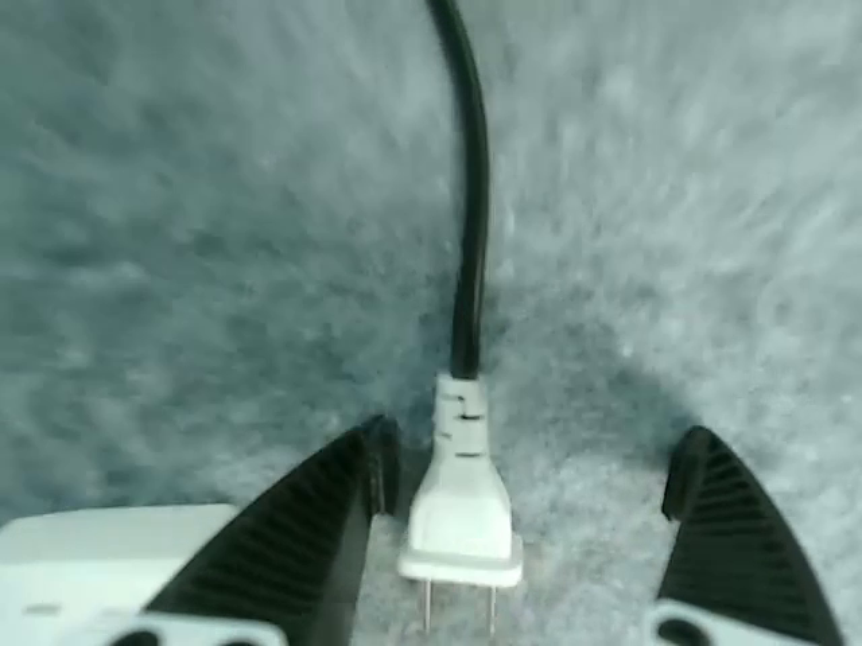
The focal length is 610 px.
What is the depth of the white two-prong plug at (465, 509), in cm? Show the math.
Real size ≈ 1.8 cm
Edge pixels: (414, 498), (510, 519)
Size in the image = √((510 - 414)² + (519 - 498)²) = 98 px
Depth = focal length · real size / size in the image = 610 · 1.8 / 98 = 11.2 cm
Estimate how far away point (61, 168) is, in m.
0.109
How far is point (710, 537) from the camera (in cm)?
8.8
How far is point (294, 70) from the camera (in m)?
0.104
